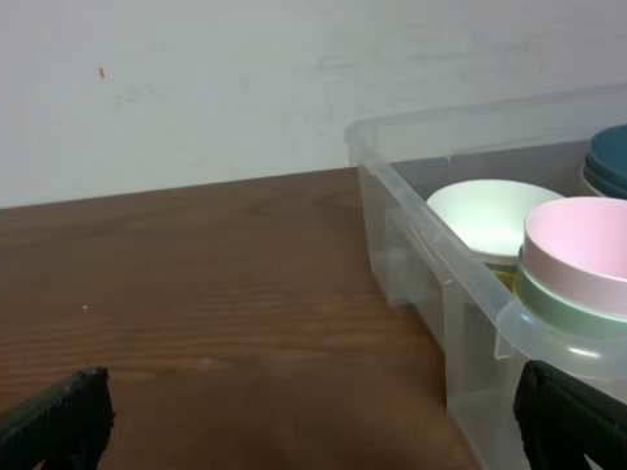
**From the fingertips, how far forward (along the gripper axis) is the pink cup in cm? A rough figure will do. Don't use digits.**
eleven centimetres

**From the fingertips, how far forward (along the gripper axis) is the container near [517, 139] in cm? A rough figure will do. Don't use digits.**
thirty-two centimetres

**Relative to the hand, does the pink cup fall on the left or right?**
right

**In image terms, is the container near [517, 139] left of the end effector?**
no

